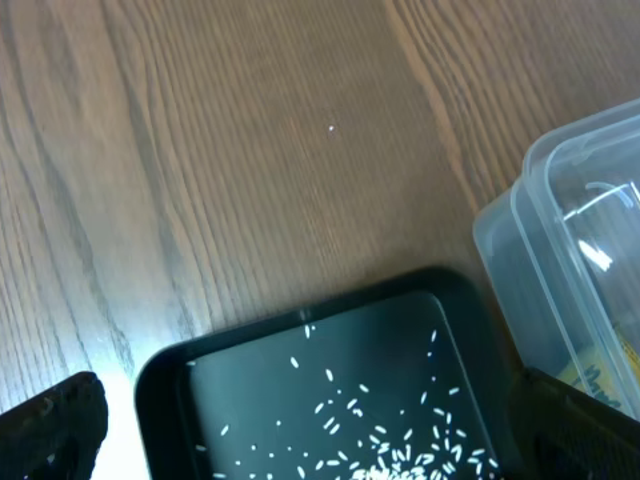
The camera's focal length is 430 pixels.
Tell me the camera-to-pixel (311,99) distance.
Pixel (311,99) sits about 0.293 metres away.
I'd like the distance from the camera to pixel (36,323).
Estimated at 0.259 metres.
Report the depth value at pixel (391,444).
0.252 metres or so.
